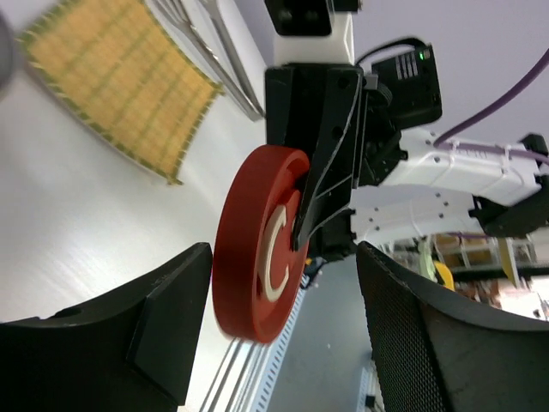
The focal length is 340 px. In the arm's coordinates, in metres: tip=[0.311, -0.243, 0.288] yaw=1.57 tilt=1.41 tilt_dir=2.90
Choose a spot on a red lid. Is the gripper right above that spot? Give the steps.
Red lid: pixel (258, 249)
Where the gripper would land: (31, 297)
Gap right in the image ≈ -0.006 m, ignoring height (the point only appears right of the landing spot because of the viewpoint)
Gap up in the image ≈ 0.000 m
Image right, in the arm's axes = (cos(yaw), sin(yaw)) = (cos(1.57), sin(1.57)) = (0.001, 1.000)
Image up, in the arm's axes = (-sin(yaw), cos(yaw)) = (-1.000, 0.001)
Move = gap right × image right + gap up × image up = -0.006 × (0.001, 1.000) + 0.000 × (-1.000, 0.001) = (0.000, -0.006) m
Goal = tip + move = (0.311, -0.243) + (0.000, -0.006) = (0.311, -0.249) m
Distance to move = √(0.000² + (-0.006)²) = 0.006 m
Lined up (within 0.02 m)? 0.006 < 0.02, so yes
